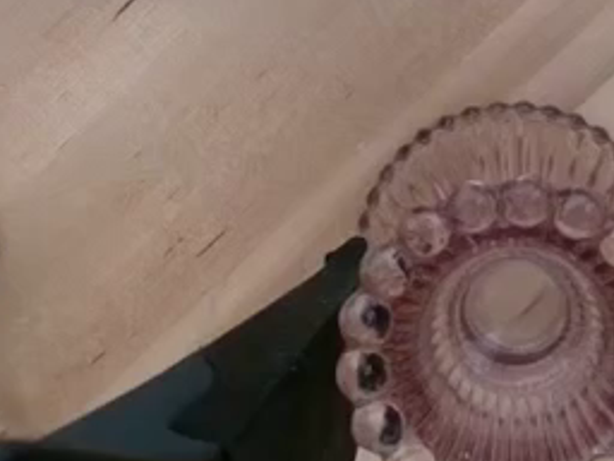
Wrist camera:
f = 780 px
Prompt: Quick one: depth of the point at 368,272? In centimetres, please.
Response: Somewhere near 9.1 centimetres.

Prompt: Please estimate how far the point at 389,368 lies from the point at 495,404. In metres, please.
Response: ~0.015 metres

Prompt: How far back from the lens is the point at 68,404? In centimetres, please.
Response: That's 19.6 centimetres.

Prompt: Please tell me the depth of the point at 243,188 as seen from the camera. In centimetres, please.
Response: It's roughly 18.2 centimetres from the lens.

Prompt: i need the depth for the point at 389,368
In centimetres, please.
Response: The point at 389,368 sits about 9.2 centimetres away.

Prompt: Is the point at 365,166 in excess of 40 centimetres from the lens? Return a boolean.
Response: False

